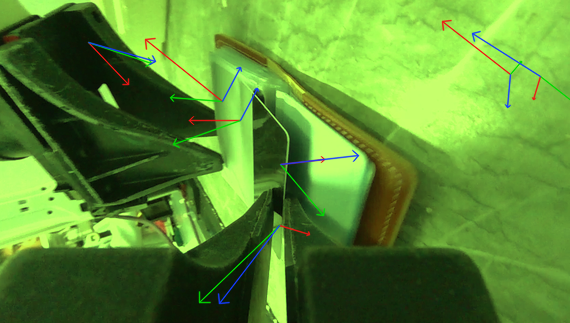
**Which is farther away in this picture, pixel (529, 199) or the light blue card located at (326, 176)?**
light blue card located at (326, 176)

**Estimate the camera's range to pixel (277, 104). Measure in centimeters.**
13.3

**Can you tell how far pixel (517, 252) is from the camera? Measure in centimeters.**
7.2

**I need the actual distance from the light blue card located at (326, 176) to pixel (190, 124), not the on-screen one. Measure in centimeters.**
14.9

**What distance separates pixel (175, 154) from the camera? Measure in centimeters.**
18.8

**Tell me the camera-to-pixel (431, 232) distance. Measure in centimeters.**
9.3

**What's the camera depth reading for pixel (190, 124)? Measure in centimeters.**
22.8

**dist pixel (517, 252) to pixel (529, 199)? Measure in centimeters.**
1.5

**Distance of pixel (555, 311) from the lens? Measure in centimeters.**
6.9

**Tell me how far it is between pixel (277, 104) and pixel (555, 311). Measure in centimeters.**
11.1

